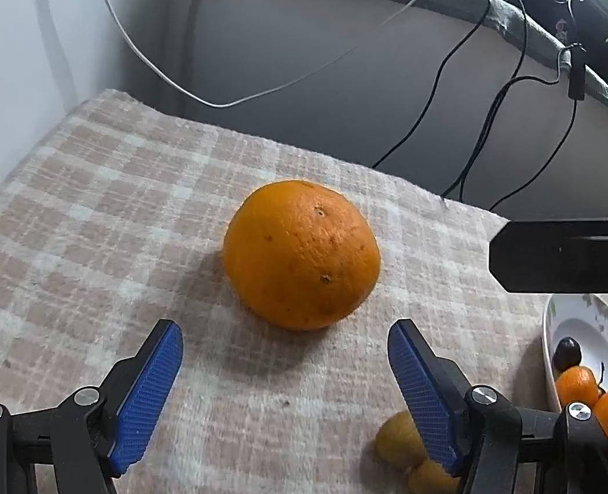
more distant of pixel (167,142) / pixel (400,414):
pixel (167,142)
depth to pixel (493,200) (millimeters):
472
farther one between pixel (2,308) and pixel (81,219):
pixel (81,219)
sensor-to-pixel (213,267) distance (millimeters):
182
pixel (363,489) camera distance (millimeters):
128
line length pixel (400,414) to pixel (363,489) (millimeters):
38
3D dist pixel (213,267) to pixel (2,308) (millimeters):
113
